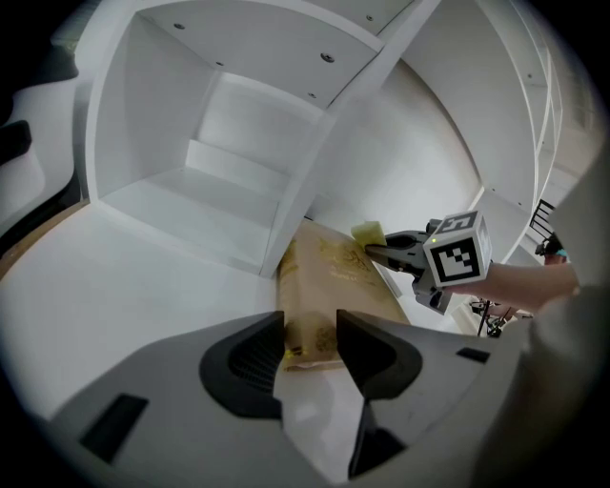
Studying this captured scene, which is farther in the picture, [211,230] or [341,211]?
[341,211]

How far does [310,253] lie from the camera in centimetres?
17.9

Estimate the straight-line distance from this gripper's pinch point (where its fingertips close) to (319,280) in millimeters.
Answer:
34

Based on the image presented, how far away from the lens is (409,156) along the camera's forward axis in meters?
0.333

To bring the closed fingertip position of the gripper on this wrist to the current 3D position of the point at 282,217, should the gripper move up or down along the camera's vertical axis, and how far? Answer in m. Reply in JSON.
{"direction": "up", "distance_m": 0.081}

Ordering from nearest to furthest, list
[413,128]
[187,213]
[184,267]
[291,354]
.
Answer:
[291,354] < [184,267] < [187,213] < [413,128]

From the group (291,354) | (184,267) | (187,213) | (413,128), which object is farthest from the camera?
(413,128)

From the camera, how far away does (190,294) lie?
0.107 m

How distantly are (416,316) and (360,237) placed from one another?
24.5 centimetres

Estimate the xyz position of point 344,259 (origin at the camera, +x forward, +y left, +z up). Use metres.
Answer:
(0.176, -0.047, -0.021)

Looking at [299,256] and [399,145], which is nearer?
[299,256]

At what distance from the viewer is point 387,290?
6.40 inches

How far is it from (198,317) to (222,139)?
0.382 m

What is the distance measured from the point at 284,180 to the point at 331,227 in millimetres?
185

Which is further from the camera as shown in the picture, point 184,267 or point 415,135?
point 415,135

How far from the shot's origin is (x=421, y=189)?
394 millimetres

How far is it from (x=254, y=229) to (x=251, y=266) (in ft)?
0.249

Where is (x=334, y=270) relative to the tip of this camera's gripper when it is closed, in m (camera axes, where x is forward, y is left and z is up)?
(0.047, -0.022, 0.023)

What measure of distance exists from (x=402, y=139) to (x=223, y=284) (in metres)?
0.514

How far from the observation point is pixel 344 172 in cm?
35.5

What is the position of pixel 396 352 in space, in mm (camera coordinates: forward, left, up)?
(41, -34, -41)

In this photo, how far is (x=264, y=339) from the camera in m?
0.067

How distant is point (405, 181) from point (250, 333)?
1.701 feet

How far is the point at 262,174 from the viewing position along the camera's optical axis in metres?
0.321

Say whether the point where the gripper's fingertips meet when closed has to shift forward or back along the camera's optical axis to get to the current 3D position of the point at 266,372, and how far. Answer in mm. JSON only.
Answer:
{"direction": "back", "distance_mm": 44}

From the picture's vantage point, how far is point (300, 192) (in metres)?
0.119

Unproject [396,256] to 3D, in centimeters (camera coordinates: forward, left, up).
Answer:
(20.6, -14.1, -2.1)
